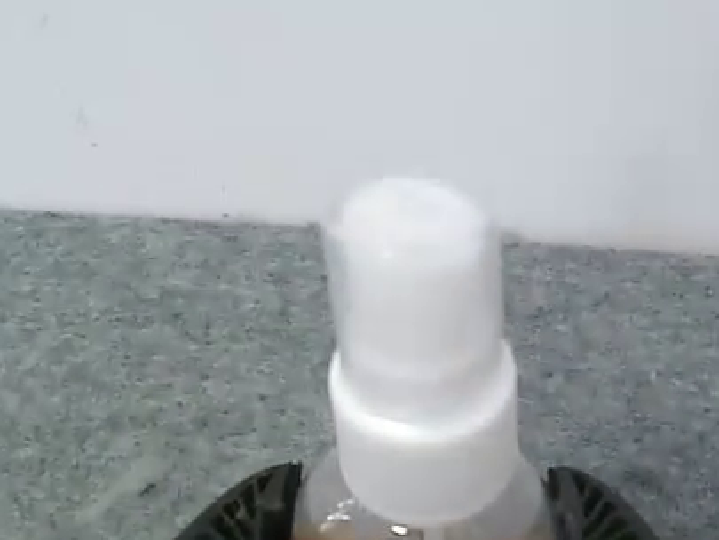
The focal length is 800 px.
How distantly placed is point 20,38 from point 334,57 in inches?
5.18

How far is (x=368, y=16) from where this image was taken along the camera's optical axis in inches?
12.70

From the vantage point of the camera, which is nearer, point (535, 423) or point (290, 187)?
point (535, 423)

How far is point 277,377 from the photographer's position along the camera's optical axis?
32.0 cm

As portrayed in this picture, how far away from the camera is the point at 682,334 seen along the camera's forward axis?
0.321 m

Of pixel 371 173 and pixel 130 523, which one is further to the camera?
pixel 371 173

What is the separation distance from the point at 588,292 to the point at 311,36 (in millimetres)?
158

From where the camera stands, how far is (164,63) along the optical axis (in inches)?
13.92

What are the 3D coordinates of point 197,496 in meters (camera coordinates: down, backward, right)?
(0.079, -0.283, -0.056)

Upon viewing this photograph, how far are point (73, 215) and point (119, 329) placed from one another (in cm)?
8.5

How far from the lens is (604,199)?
14.31 inches

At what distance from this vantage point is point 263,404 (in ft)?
1.018

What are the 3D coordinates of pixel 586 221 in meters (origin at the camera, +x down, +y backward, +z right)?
(-0.024, -0.372, 0.107)

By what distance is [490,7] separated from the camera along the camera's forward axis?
0.311m

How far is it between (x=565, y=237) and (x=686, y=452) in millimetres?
130

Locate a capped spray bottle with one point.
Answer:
(418, 361)

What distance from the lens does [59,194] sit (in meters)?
0.421
